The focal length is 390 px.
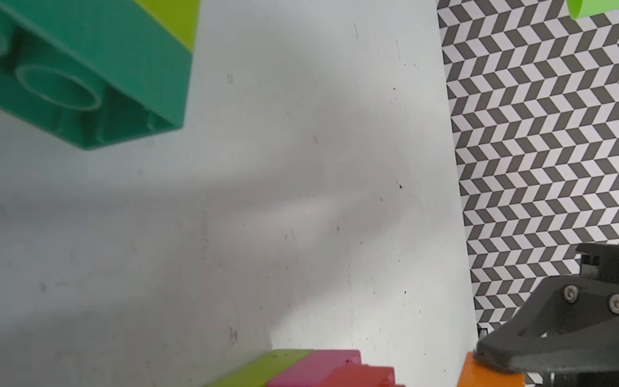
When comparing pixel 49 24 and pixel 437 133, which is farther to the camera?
pixel 437 133

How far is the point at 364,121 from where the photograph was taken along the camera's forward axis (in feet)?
0.94

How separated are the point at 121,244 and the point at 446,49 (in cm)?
61.1

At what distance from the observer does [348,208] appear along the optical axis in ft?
0.80

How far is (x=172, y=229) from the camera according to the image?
13.6 centimetres

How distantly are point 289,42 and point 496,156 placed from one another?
495 mm

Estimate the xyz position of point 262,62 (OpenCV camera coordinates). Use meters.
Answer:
(-0.016, -0.052, 0.193)

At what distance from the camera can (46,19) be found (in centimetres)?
8.5

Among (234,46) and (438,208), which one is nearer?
(234,46)

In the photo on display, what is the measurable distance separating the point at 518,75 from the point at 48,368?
0.64m

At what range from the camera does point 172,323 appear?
130 millimetres

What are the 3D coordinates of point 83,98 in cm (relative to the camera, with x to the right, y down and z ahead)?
(-4.5, -1.7, 10.4)

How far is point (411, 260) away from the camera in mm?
337

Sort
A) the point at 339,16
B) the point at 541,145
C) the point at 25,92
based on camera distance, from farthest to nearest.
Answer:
the point at 541,145 → the point at 339,16 → the point at 25,92

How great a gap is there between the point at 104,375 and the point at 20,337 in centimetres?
2.0

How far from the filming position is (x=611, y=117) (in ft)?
1.67

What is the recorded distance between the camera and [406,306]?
12.26 inches

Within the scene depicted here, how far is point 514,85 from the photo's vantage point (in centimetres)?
57.4

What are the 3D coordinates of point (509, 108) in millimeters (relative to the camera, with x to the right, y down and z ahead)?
(314, -128, 581)

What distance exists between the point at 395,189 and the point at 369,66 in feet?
0.30

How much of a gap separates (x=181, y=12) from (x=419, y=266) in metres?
0.30

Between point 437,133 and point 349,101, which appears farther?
point 437,133

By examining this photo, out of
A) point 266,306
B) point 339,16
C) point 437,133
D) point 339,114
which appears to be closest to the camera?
point 266,306
